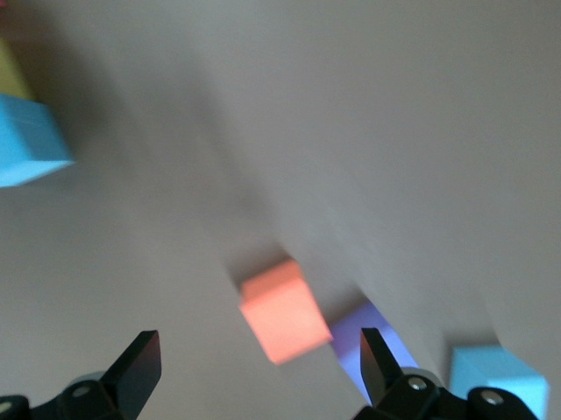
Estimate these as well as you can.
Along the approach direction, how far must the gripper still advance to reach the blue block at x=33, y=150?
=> 12.1 cm more.
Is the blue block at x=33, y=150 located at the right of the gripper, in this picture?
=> nope
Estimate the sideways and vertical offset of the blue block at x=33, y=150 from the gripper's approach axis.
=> Move 18.9 cm to the left and 9.6 cm up.
